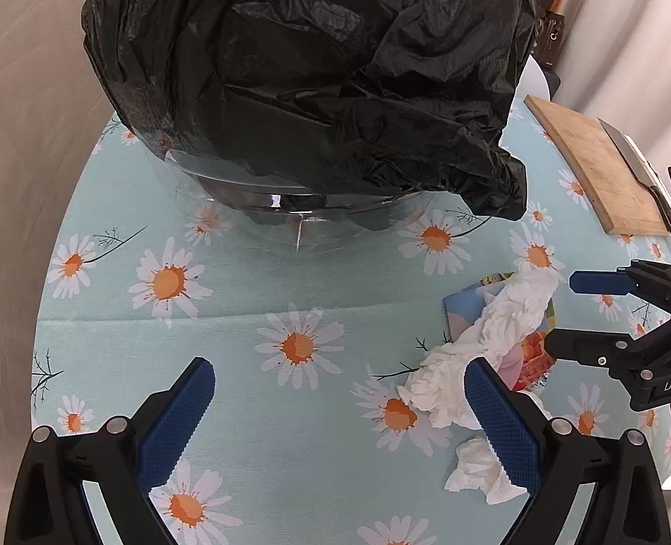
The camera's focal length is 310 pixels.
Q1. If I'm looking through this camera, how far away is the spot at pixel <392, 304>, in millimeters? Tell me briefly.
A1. From the lens, the spot at pixel <392, 304> is about 206mm away.

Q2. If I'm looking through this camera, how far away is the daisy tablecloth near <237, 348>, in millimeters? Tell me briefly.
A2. From the lens, the daisy tablecloth near <237, 348> is about 184mm away.

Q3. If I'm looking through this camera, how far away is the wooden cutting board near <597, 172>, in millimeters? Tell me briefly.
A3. From the lens, the wooden cutting board near <597, 172> is about 294mm away.

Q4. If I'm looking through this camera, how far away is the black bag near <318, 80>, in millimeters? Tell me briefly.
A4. From the lens, the black bag near <318, 80> is about 69mm away.

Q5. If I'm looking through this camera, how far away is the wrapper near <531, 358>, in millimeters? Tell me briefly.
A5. From the lens, the wrapper near <531, 358> is about 163mm away.

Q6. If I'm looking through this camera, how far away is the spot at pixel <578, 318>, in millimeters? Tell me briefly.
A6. From the lens, the spot at pixel <578, 318> is about 214mm away.

